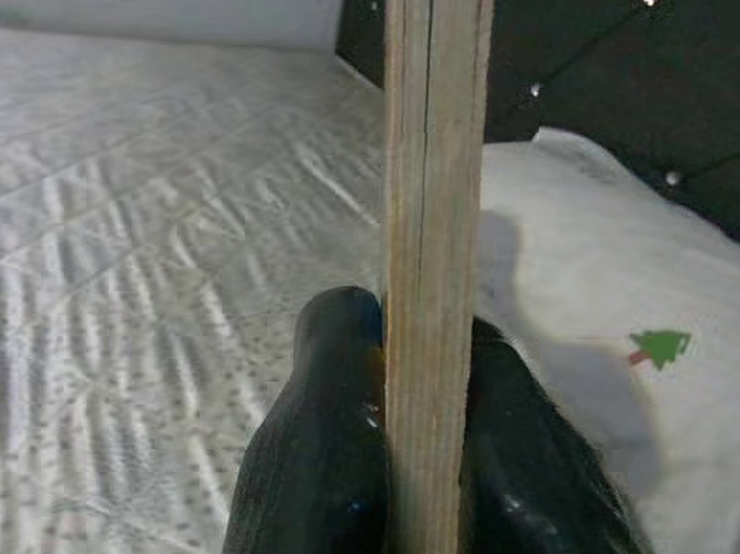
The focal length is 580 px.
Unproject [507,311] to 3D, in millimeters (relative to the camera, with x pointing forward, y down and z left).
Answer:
(650, 39, -154)

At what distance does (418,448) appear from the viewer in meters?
0.06

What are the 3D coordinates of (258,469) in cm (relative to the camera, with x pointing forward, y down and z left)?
(6.4, 2.2, 1.3)

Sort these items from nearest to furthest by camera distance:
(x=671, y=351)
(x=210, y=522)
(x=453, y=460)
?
(x=453, y=460), (x=210, y=522), (x=671, y=351)

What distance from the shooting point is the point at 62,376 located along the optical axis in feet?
1.67

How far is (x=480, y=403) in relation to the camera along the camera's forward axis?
6.7 cm

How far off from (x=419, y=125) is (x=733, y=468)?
1.786ft

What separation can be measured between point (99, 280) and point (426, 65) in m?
0.64

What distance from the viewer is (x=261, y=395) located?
0.55m

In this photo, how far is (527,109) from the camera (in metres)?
0.99

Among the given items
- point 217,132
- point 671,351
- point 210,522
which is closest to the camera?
point 210,522

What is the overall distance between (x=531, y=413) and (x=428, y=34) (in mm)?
43

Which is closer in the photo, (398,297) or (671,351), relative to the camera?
(398,297)

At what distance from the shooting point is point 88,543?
399 mm

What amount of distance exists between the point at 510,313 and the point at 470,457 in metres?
0.60

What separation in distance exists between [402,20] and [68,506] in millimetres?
463

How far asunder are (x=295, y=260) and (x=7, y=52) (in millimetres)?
757

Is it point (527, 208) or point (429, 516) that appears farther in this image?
point (527, 208)

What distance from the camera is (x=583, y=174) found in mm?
729

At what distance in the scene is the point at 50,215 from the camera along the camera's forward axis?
69.5 centimetres

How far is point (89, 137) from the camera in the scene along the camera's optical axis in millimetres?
871

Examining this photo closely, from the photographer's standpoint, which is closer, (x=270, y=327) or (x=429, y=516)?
(x=429, y=516)

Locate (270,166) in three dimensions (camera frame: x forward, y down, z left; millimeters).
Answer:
(933, -179, 160)
